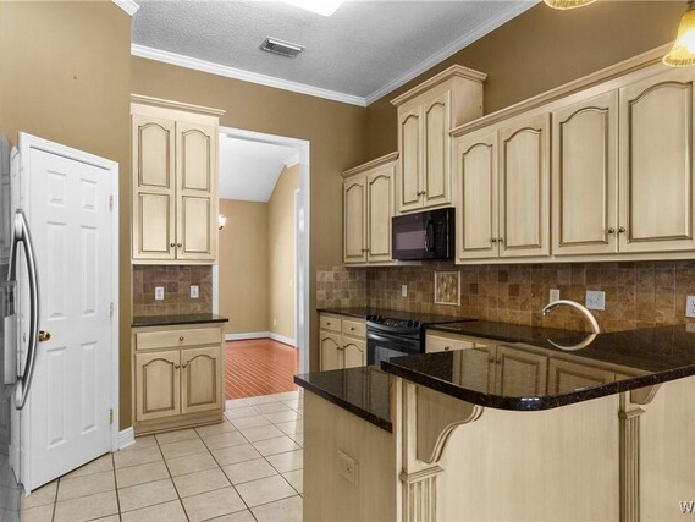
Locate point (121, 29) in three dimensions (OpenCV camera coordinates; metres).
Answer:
(-1.64, -1.67, 3.24)

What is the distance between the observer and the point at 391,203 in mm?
4099

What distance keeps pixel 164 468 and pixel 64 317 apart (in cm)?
114

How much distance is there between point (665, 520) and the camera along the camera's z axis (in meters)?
1.56

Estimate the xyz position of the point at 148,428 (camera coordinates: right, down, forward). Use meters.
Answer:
(-1.53, 1.29, 3.44)

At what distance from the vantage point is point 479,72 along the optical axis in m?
3.50

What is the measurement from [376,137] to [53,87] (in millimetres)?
3041

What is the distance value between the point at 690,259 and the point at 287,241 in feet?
20.2

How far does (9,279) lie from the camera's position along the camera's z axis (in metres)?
1.77

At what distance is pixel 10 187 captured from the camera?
181 cm

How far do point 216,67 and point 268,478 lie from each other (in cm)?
351

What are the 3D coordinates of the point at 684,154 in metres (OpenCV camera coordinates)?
(1.53, -0.48, 2.03)

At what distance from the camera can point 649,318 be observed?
2.44m

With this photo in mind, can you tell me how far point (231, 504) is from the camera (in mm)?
2427

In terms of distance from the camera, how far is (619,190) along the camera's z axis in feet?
7.55

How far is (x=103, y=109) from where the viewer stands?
3099 millimetres

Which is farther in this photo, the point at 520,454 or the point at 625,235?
the point at 625,235

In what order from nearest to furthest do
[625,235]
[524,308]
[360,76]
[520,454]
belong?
1. [520,454]
2. [625,235]
3. [524,308]
4. [360,76]

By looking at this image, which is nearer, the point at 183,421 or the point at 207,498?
the point at 207,498

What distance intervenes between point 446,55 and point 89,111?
288 cm

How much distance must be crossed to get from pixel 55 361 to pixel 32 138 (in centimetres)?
131

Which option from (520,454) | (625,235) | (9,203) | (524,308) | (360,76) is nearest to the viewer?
(520,454)
